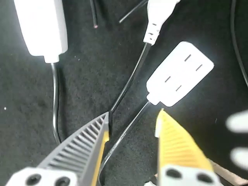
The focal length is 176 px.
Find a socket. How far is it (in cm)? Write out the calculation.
Location: (180, 73)
Endpoints: (152, 103), (200, 51)
Size in the image = √((200 - 152)² + (103 - 51)²) = 71 px
Real size ≈ 5.7 cm
Depth = focal length · real size / size in the image = 176 · 5.7 / 71 = 14.1 cm
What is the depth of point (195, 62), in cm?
13.6
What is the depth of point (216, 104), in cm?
16.5
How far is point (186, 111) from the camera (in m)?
0.17
